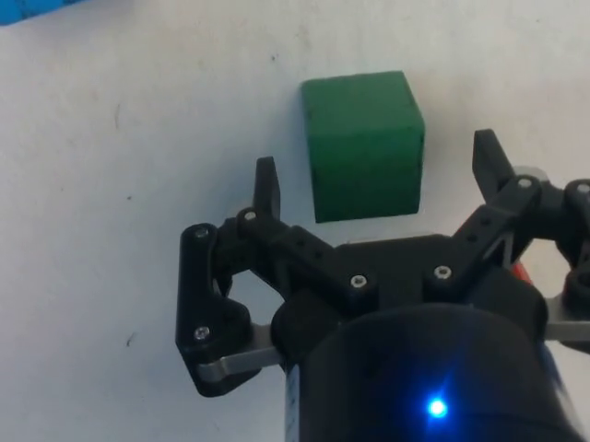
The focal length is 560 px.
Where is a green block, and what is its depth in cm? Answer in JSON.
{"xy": [364, 144], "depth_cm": 23.2}
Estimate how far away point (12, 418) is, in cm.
44.1
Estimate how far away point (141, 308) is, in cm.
36.7
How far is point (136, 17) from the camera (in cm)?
24.5
